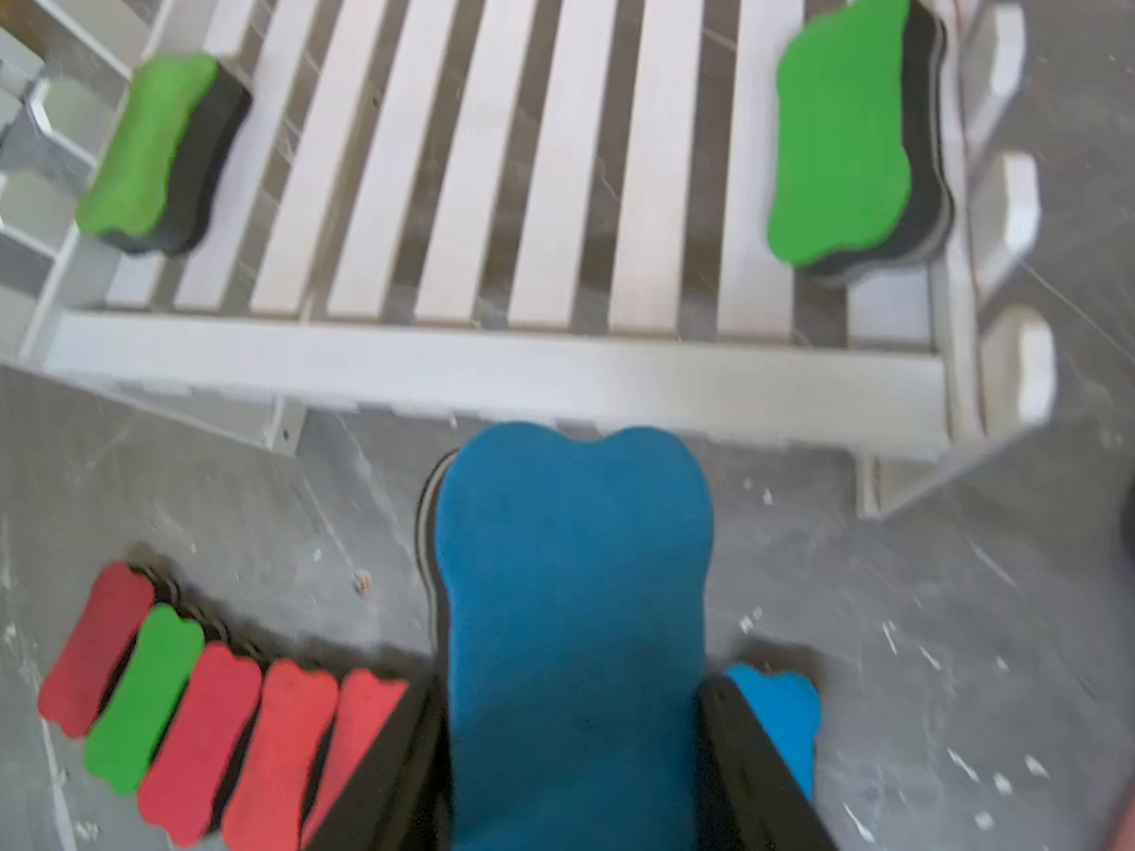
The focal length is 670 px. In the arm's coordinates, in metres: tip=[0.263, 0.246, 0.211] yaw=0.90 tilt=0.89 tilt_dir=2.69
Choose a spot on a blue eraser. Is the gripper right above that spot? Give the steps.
Blue eraser: at (572, 660)
Going straight down, the gripper lands at: (565, 712)
Gap right in the image ≈ 0.004 m
Gap up in the image ≈ 0.007 m
Image right, in the arm's axes = (cos(yaw), sin(yaw)) = (cos(0.90), sin(0.90)) = (0.622, 0.783)
Image up, in the arm's axes = (-sin(yaw), cos(yaw)) = (-0.783, 0.622)
Move = gap right * image right + gap up * image up = 0.004 * (0.622, 0.783) + 0.007 * (-0.783, 0.622) = (-0.003, 0.007) m
Goal = tip + move = (0.263, 0.246) + (-0.003, 0.007) = (0.260, 0.253) m
Length of the move = sqrt((-0.003)^2 + 0.007^2) = 0.008 m
Lined up (within 0.02 m)? 0.008 < 0.02, so yes
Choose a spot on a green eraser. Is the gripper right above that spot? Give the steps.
Green eraser: at (159, 149)
Going straight down, the gripper lands at: (565, 712)
Gap right in the image ≈ -0.159 m
Gap up in the image ≈ 0.154 m
Image right, in the arm's axes = (cos(yaw), sin(yaw)) = (cos(0.90), sin(0.90)) = (0.622, 0.783)
Image up, in the arm's axes = (-sin(yaw), cos(yaw)) = (-0.783, 0.622)
Move = gap right * image right + gap up * image up = -0.159 * (0.622, 0.783) + 0.154 * (-0.783, 0.622) = (-0.219, -0.029) m
Goal = tip + move = (0.263, 0.246) + (-0.219, -0.029) = (0.044, 0.217) m
Length of the move = sqrt((-0.219)^2 + (-0.029)^2) = 0.221 m
Lined up (within 0.02 m)? 0.221 >= 0.02, so no
